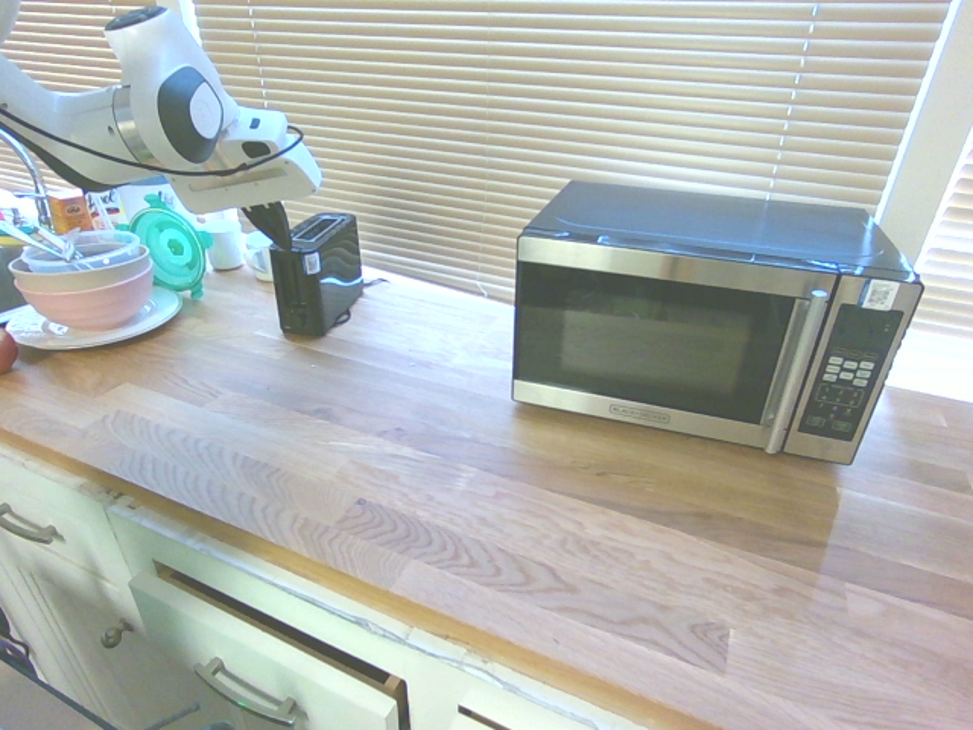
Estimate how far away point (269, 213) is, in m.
0.849
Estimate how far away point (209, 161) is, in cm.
74.0
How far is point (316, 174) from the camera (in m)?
0.801
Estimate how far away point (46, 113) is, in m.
0.596
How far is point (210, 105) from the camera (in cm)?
65.2
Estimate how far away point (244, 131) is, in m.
0.733
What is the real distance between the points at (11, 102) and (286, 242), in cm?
37.4
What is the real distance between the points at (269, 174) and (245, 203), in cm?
6.5
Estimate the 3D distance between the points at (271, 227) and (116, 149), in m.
0.262
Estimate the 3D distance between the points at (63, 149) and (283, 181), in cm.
24.5
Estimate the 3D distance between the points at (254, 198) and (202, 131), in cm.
18.3
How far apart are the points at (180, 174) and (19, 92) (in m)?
0.228
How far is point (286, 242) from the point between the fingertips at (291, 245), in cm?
2.1
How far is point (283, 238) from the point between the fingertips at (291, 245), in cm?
2.9
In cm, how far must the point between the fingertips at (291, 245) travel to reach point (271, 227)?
5.1
